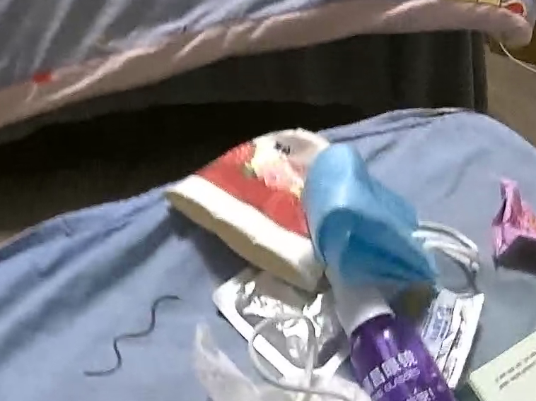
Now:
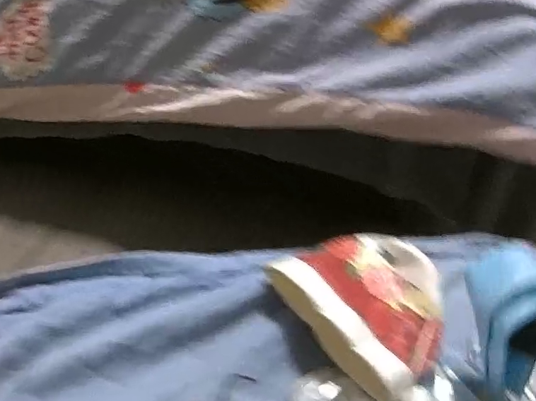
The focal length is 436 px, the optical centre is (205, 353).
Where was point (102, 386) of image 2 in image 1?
[44, 342]
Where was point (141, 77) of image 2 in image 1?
[45, 67]
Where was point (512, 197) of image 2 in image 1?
[435, 74]
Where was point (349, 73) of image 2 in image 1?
[233, 0]
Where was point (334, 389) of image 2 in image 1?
[254, 285]
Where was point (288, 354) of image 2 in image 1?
[205, 266]
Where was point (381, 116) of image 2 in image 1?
[272, 29]
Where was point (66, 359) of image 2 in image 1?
[9, 328]
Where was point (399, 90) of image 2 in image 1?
[284, 0]
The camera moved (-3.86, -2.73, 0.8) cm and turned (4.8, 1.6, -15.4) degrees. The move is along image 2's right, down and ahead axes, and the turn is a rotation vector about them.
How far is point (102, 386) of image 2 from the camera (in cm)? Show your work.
In image 1: (44, 342)
Lens distortion: too large to triangulate
Depth ≈ 21.1 cm
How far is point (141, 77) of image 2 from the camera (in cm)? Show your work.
In image 1: (45, 67)
Lens distortion: too large to triangulate
Depth ≈ 47.4 cm
